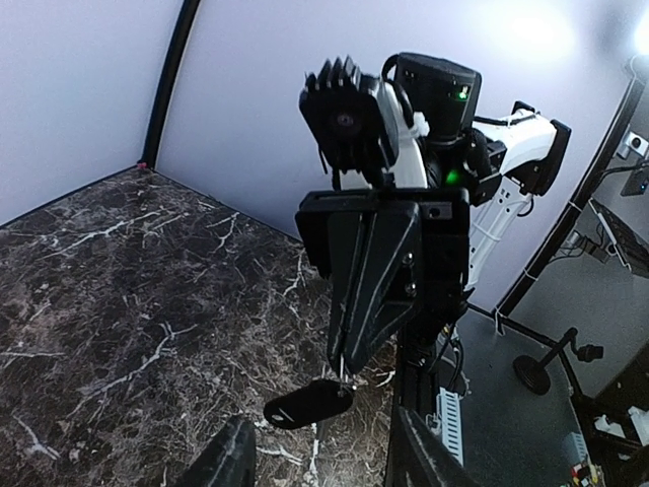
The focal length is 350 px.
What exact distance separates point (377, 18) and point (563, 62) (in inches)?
16.20

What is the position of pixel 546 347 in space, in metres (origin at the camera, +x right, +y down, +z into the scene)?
(0.638, 0.283, 0.791)

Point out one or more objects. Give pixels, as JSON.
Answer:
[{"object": "small dark oval key", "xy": [309, 402]}]

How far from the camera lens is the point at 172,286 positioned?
512mm

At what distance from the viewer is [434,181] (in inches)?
9.53

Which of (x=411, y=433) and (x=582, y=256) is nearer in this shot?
(x=411, y=433)

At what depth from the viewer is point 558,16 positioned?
49.7 cm

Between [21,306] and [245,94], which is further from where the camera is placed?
[245,94]

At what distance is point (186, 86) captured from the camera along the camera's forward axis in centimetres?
76.7

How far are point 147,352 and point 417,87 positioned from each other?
0.416 m

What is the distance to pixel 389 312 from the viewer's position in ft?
0.599

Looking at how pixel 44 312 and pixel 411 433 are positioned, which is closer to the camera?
pixel 411 433

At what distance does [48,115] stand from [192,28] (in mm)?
417

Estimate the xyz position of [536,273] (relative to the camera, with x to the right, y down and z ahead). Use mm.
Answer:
(542, 69, 734)

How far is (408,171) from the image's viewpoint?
19.0 cm

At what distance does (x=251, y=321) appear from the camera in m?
0.521

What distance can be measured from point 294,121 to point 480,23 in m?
0.462

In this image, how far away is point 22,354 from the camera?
0.300 metres
